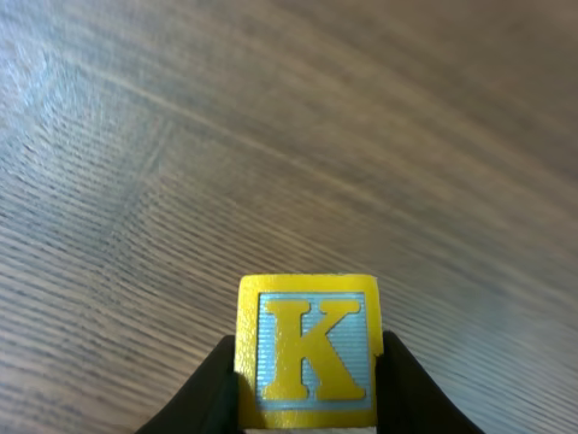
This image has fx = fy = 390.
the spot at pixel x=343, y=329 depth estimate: 8.3 cm
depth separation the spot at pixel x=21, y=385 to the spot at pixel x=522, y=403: 2.3 cm
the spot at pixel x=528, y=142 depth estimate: 14.2 cm
